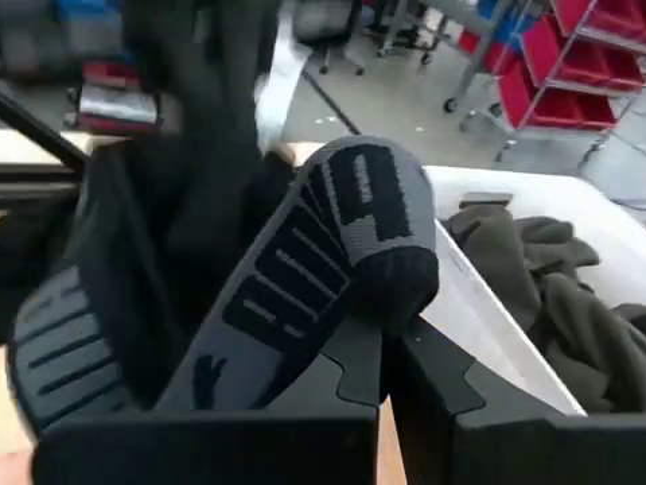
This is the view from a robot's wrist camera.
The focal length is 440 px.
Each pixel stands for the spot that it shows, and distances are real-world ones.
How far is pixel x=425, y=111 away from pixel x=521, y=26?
2.8ft
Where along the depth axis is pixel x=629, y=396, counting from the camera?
1.0ft
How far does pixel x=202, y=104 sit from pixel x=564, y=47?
10.4ft
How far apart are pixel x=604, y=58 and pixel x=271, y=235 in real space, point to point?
12.4ft
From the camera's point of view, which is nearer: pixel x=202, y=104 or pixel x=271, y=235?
pixel x=271, y=235
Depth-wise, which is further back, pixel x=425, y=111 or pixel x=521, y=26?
pixel x=425, y=111
